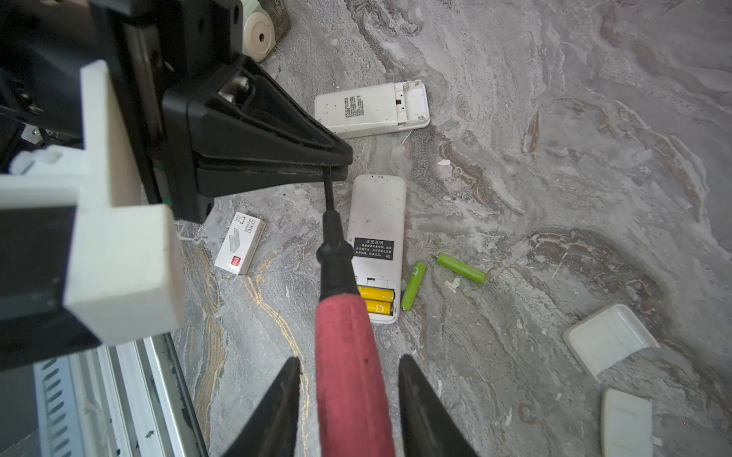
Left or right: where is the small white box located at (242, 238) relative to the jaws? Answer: Left.
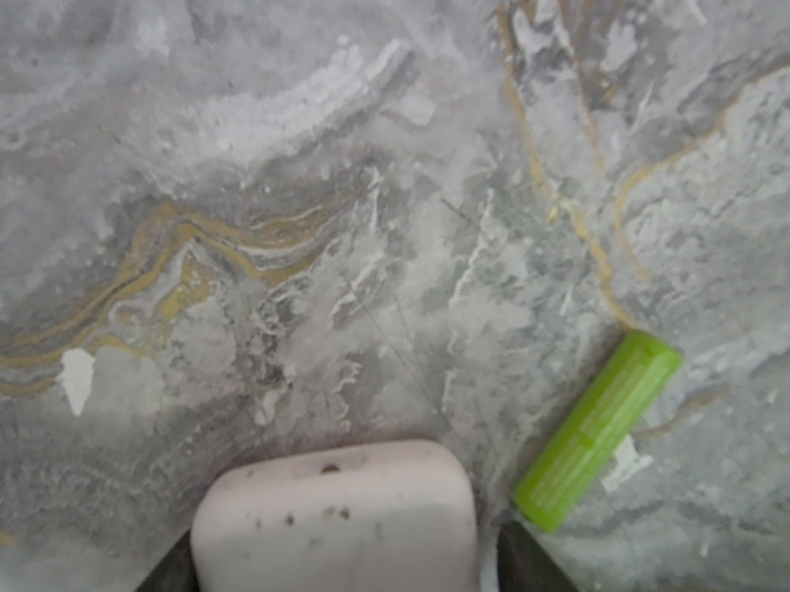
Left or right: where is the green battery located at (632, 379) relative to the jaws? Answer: Right.
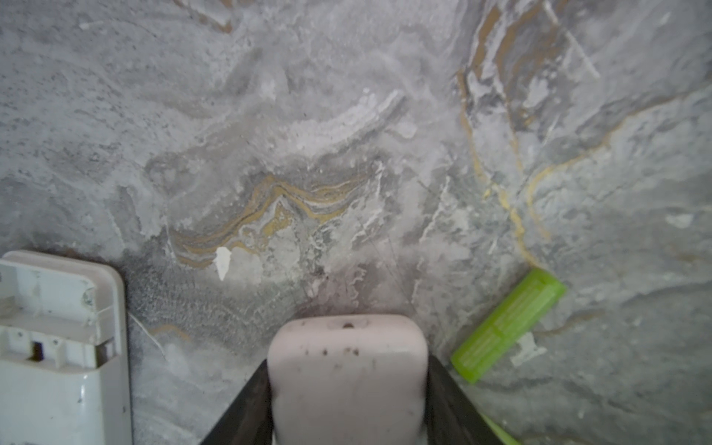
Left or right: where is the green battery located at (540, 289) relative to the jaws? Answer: Right.
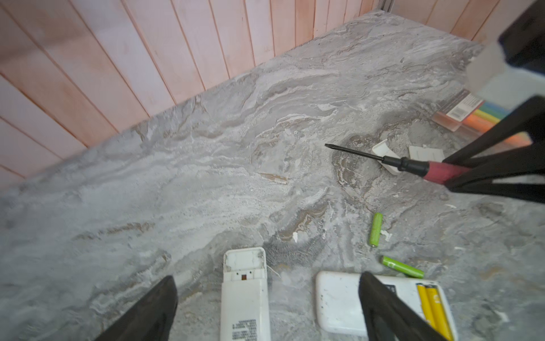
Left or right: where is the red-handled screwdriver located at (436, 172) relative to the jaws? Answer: Right.
